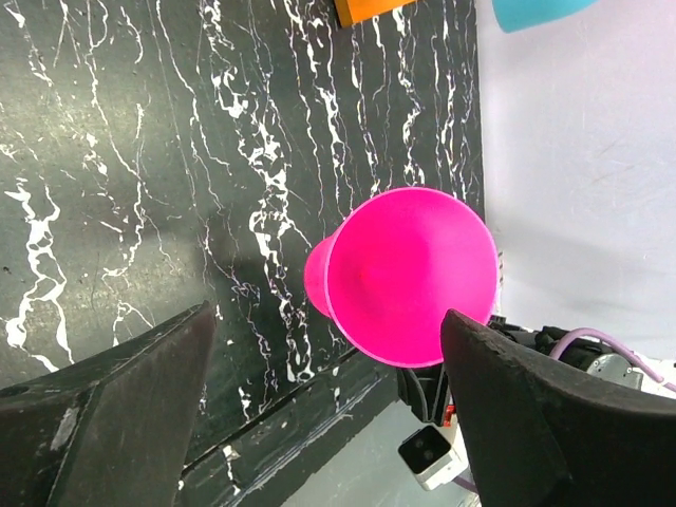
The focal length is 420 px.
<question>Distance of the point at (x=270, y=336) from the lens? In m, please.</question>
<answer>0.452 metres</answer>
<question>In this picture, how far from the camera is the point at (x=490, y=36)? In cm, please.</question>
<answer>73.0 centimetres</answer>
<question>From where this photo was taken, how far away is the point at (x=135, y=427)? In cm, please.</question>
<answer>8.7 centimetres</answer>
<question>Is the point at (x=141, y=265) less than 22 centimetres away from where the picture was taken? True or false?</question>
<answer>False</answer>
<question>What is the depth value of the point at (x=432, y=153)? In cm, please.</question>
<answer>64.9 centimetres</answer>
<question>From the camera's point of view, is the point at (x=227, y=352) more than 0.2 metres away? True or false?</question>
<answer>True</answer>
